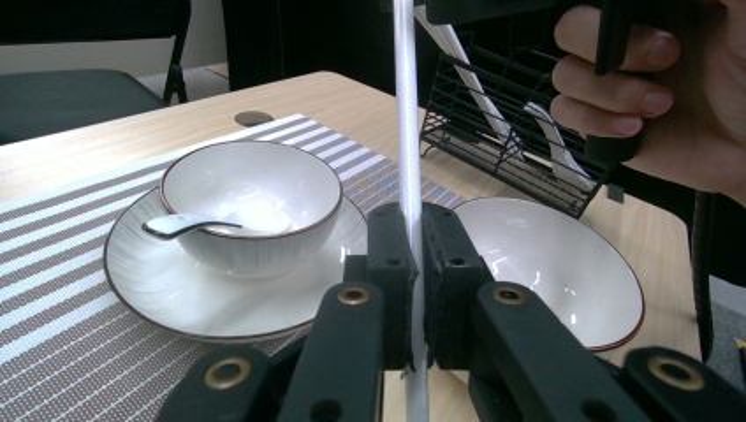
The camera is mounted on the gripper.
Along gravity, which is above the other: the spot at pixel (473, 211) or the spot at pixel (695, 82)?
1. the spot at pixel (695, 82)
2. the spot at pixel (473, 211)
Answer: 1
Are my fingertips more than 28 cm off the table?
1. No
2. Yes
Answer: 1
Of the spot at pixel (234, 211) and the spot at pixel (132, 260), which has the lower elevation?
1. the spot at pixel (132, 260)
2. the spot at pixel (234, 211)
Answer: 1
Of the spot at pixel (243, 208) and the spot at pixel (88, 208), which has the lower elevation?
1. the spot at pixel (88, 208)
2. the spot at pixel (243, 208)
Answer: 1
